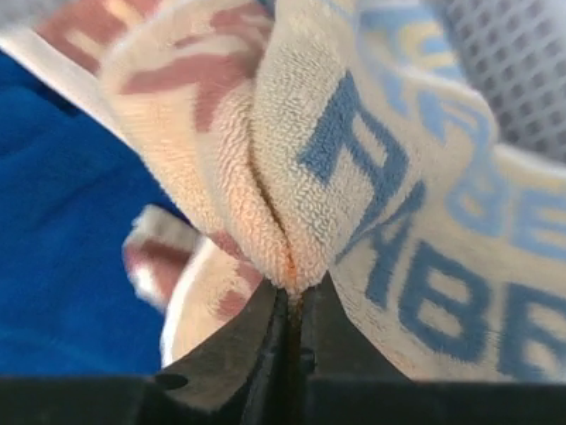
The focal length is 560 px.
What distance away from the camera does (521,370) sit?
0.666ft

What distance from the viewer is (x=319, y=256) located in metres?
0.129

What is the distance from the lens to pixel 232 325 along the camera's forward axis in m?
0.101

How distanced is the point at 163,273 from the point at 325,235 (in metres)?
0.100

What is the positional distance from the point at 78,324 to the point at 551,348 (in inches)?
7.28

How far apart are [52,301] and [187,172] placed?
100mm

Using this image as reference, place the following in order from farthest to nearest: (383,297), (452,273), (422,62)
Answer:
(422,62), (452,273), (383,297)

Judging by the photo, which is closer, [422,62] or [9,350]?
[9,350]

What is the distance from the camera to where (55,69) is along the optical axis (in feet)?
0.729

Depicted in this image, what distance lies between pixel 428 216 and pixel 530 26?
12.7cm

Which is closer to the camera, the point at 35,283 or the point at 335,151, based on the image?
the point at 335,151

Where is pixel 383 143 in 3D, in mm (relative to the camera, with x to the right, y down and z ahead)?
(31, -21, 169)

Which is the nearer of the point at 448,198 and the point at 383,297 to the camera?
the point at 383,297

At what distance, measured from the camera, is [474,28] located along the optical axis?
29.7 centimetres

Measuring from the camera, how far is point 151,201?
0.748ft

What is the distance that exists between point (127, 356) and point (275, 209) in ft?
0.396

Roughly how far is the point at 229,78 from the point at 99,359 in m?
0.126

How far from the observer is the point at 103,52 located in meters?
0.233

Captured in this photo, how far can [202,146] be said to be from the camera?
0.147 m

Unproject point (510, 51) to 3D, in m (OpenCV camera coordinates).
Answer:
(0.118, -0.084, 0.281)

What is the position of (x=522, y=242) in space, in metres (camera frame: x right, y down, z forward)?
(0.099, 0.012, 0.222)

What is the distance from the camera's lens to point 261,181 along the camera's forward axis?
13.4cm

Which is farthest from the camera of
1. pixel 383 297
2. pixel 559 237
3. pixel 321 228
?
pixel 559 237
